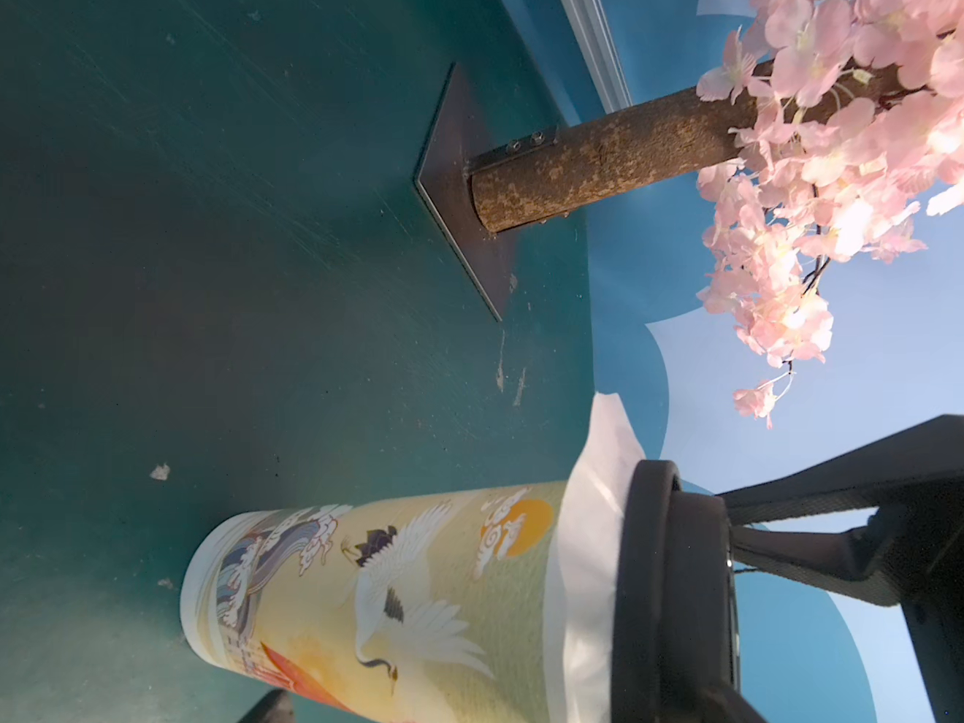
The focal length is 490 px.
**Check whether the crane-print cup @ (x=408, y=607) sits less than 2 cm away from the jaw tips.
1: Yes
2: No**
2: No

**From the wrist camera view, is the black lid @ (x=650, y=622) on the gripper's left side?
1: Yes
2: No**
2: No

**Give the along-axis distance from the fingertip plane to the black lid @ (x=650, y=622).
1: 1.9 cm
2: 0.9 cm**
2: 0.9 cm

